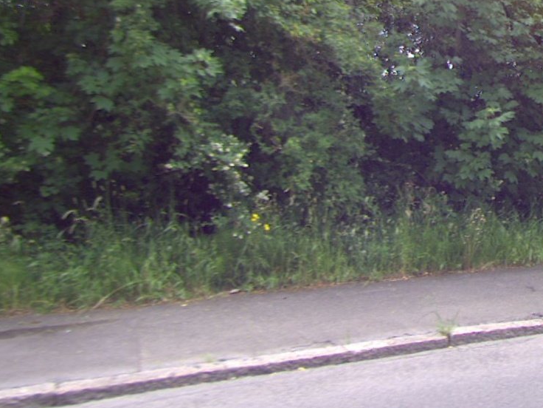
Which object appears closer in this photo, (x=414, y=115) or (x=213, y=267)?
(x=213, y=267)

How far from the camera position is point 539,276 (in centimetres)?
711

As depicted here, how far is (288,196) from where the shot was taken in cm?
782

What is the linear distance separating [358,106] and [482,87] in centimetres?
172

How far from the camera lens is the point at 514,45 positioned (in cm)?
872

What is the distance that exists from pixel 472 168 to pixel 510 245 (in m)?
0.91

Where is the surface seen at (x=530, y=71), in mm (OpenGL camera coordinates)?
(3031, 1490, -8123)

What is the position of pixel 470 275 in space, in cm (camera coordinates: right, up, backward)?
(200, -71, -720)

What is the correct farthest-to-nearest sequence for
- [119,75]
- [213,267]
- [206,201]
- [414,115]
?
1. [206,201]
2. [414,115]
3. [213,267]
4. [119,75]

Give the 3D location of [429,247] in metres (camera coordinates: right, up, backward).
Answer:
(1.70, -0.46, -7.74)

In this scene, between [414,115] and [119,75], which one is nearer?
[119,75]

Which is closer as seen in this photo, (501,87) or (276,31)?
(276,31)

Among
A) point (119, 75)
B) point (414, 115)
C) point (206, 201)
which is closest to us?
point (119, 75)

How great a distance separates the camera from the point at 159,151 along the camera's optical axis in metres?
8.32

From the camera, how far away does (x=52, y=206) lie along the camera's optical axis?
792 cm

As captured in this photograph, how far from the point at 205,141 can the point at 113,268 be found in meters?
1.31

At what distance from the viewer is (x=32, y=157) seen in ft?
22.8

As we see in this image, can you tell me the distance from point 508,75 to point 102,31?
4.77 meters

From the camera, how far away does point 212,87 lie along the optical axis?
8149 millimetres

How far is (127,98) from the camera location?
21.6 ft

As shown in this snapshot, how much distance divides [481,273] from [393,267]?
2.99ft

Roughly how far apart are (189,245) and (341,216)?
1.97m

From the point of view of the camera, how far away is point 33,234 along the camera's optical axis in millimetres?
7247
